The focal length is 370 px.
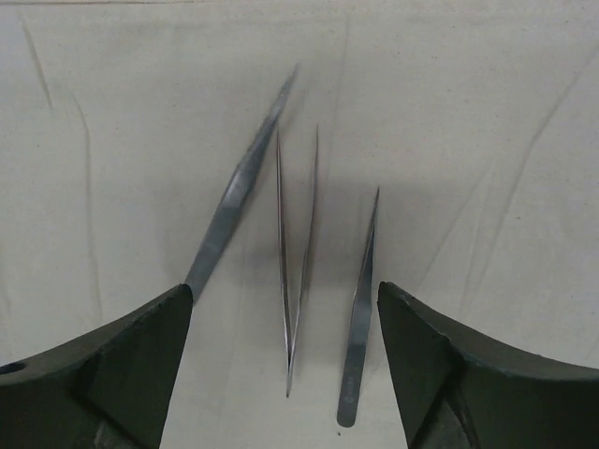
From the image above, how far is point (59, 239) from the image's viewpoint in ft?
0.646

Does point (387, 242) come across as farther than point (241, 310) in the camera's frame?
No

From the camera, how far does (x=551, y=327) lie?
6.56 inches

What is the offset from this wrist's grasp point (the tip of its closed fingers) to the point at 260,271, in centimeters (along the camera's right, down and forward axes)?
(-1.4, -0.2, 3.4)

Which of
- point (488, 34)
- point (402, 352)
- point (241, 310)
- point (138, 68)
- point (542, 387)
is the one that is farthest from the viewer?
point (241, 310)

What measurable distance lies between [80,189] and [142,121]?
0.170 ft

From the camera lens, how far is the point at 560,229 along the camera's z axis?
0.155 meters

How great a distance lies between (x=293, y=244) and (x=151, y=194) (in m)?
0.075

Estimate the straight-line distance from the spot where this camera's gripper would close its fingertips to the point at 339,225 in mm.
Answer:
41

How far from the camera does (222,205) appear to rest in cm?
17.6

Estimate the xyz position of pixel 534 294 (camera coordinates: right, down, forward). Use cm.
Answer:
(10.4, 3.0, 16.4)

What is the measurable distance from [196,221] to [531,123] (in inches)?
6.09

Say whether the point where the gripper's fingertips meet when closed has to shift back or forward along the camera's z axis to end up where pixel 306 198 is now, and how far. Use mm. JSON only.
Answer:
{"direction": "forward", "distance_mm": 21}

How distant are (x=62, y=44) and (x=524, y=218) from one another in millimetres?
223

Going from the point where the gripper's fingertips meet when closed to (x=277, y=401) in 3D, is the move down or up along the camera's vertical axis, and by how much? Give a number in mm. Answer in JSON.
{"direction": "down", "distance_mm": 73}

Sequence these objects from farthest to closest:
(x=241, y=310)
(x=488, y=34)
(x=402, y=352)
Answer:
(x=241, y=310) → (x=488, y=34) → (x=402, y=352)

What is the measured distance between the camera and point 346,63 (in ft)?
0.496

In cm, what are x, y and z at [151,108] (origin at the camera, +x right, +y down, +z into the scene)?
(-7.2, -5.5, 16.9)

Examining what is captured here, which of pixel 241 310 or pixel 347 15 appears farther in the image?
pixel 241 310

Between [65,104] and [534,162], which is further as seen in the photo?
[65,104]

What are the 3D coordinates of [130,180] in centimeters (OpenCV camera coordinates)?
(-8.7, -2.4, 18.1)

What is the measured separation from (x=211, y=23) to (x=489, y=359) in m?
0.160

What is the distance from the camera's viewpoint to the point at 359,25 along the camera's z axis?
14.7 cm

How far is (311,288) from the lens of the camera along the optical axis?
181mm

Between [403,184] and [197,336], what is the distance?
135 millimetres

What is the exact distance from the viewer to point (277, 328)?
7.47 inches

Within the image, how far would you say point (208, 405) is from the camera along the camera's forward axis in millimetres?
211
